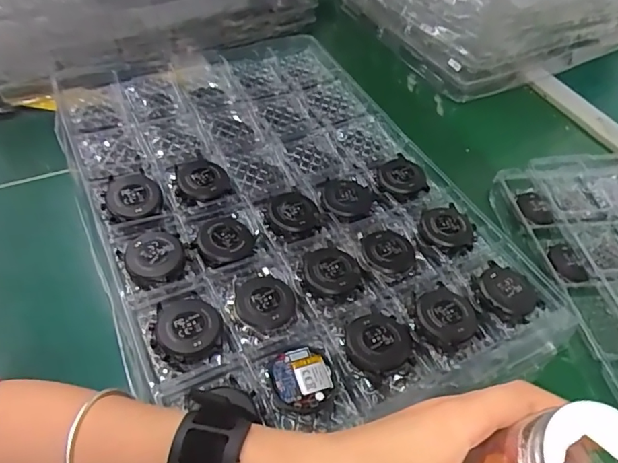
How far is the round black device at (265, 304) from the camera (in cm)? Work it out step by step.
Opposite edges: (234, 304), (295, 304)
Actual span ≈ 4.5 cm
Apparent span = 295 - 234 = 61 px
Focal length ≈ 480 px
Distance from the camera = focal length × actual span / apparent span = 480 × 4.5 / 61 = 35.4 cm
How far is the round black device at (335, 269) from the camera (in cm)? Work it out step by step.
Opposite edges: (302, 272), (360, 272)
Actual span ≈ 4.5 cm
Apparent span = 360 - 302 = 58 px
Distance from the camera = focal length × actual span / apparent span = 480 × 4.5 / 58 = 37.2 cm
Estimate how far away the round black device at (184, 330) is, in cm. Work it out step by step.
Opposite edges: (153, 331), (223, 331)
Actual span ≈ 4.8 cm
Apparent span = 223 - 153 = 70 px
Distance from the camera = focal length × actual span / apparent span = 480 × 4.8 / 70 = 32.9 cm
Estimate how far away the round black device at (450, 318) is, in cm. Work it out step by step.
Opposite edges: (424, 293), (465, 341)
Actual span ≈ 4.7 cm
Apparent span = √((465 - 424)² + (341 - 293)²) = 63 px
Distance from the camera = focal length × actual span / apparent span = 480 × 4.7 / 63 = 35.8 cm
